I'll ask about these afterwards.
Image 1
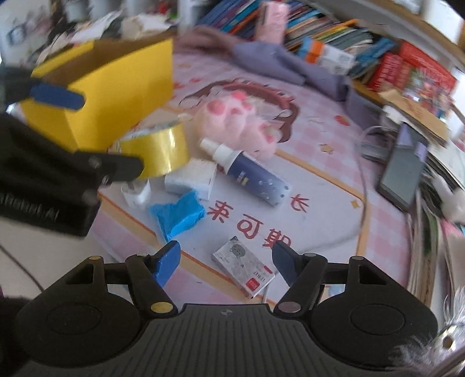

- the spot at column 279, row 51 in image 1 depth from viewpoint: 451 millimetres
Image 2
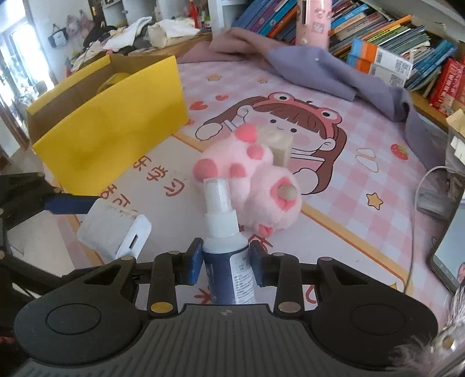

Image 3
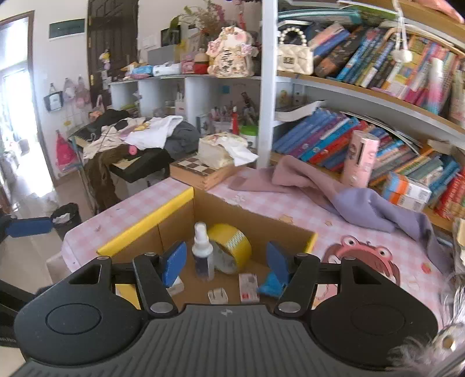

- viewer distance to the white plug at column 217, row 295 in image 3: 303 millimetres
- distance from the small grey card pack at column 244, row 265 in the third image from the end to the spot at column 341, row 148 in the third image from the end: 280 millimetres
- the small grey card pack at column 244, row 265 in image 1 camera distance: 191 millimetres
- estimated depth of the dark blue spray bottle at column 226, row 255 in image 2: 125 millimetres
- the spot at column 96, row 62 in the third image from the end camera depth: 375 millimetres
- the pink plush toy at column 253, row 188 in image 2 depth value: 174 millimetres
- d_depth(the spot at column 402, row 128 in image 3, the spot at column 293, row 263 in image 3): 436 millimetres
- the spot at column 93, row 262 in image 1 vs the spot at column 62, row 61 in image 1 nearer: the spot at column 93, row 262 in image 1
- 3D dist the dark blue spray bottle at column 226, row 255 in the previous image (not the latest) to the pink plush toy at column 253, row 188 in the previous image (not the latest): 67 millimetres
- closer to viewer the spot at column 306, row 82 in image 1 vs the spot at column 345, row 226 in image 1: the spot at column 345, row 226 in image 1
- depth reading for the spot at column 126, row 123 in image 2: 247 millimetres
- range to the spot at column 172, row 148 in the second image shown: 303 millimetres
